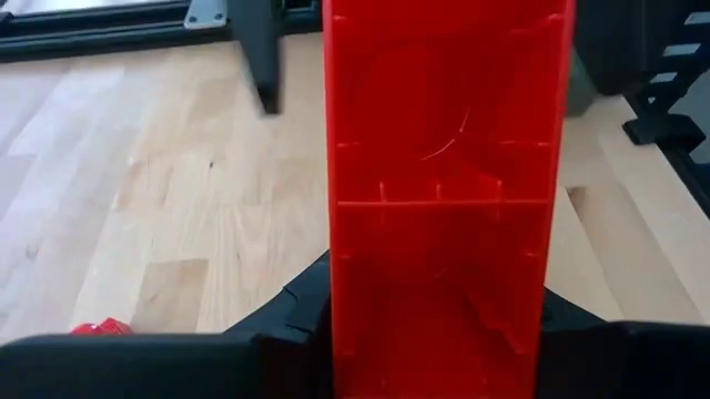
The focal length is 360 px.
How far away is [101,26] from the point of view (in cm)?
44.5

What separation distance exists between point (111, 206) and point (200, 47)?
226mm

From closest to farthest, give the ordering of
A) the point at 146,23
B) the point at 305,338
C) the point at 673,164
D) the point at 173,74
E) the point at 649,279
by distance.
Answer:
the point at 305,338 → the point at 649,279 → the point at 673,164 → the point at 173,74 → the point at 146,23

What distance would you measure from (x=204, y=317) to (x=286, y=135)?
17.2 cm

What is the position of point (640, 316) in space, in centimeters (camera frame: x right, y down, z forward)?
(18.1, 7.2, 22.8)

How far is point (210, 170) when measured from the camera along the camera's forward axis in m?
0.319

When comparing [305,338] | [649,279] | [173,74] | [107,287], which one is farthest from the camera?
[173,74]

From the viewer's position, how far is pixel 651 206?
27.0 cm

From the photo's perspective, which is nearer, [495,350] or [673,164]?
[495,350]

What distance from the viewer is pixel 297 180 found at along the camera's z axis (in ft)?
1.005

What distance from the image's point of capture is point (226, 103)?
366mm

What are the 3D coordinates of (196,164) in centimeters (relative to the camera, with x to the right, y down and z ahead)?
(-14.5, -3.5, 32.4)

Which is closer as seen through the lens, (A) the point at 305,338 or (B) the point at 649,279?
(A) the point at 305,338

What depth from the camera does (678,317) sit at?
0.226 meters

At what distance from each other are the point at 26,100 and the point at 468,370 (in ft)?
1.718

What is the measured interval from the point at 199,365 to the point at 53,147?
42.5 centimetres

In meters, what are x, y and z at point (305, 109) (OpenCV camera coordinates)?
(-0.052, -0.093, 0.354)

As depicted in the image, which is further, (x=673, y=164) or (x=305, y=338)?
(x=673, y=164)

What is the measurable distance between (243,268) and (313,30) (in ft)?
0.989

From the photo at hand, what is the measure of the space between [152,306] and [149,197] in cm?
10.0

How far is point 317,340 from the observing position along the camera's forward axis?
6.6cm

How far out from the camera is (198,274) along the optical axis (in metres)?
0.264

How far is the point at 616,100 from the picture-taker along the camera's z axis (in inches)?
13.12
